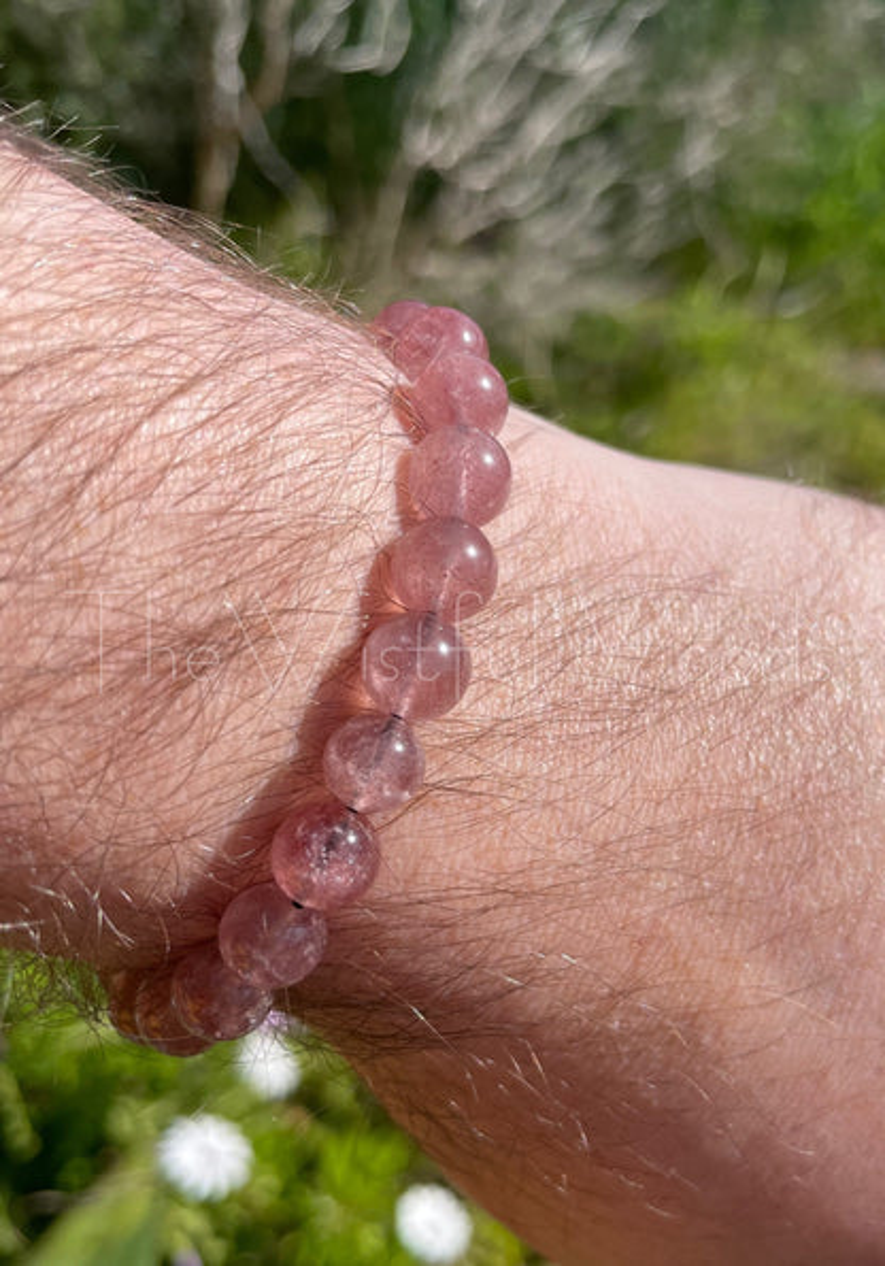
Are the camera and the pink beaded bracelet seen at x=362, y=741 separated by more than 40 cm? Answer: No
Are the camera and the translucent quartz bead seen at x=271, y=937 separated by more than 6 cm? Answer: Yes
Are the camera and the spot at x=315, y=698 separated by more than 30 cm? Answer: No
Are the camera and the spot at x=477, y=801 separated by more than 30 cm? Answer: No
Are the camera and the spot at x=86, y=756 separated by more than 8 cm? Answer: Yes
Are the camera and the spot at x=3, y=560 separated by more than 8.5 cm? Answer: Yes
